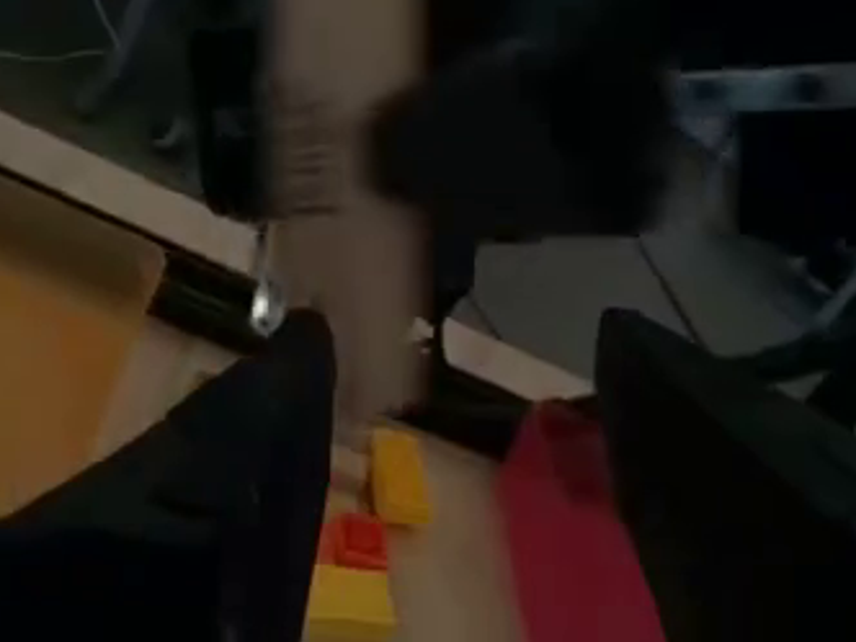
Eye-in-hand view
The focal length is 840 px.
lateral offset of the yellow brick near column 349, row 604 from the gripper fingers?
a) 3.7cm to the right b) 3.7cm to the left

b)

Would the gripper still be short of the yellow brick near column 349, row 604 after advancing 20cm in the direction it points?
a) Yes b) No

a)

